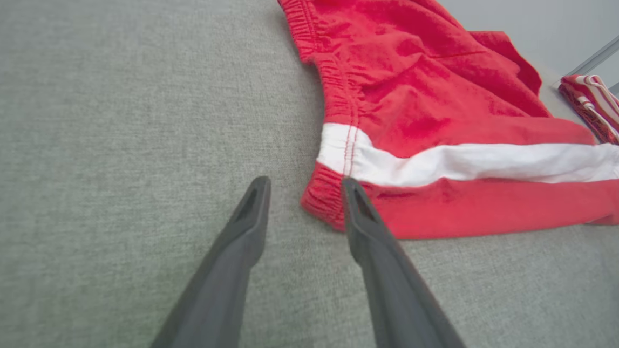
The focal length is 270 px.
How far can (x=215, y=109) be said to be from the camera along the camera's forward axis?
0.15 meters

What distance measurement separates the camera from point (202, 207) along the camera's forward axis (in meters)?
0.12

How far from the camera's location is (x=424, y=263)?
14.1cm

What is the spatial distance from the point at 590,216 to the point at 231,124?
0.840ft

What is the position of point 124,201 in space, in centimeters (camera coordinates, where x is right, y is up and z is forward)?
(-7.6, -1.1, 11.0)

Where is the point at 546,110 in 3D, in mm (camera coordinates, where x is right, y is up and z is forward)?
(200, 53, 213)

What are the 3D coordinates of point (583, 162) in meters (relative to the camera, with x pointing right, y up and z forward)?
(0.195, 0.008, 0.178)

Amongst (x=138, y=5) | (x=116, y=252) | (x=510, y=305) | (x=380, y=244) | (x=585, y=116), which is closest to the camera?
(x=380, y=244)

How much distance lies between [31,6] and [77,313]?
181mm

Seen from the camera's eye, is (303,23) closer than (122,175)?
No

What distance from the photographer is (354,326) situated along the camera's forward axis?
11.7cm

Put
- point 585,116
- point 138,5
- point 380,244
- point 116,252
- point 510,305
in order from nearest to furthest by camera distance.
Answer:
point 380,244
point 116,252
point 510,305
point 138,5
point 585,116

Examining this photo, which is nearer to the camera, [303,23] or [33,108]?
[33,108]

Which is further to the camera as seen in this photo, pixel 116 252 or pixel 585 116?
pixel 585 116

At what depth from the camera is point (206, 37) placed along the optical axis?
17.6cm

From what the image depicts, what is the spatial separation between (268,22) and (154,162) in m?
0.15

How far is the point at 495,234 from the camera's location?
6.61 inches

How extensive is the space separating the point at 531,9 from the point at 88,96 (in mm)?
969

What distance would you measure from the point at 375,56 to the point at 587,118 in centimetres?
36.5

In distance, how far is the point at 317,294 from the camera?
11.8cm

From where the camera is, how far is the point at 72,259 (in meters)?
0.10

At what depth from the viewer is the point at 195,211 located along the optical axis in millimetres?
117

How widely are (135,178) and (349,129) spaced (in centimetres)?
9.9
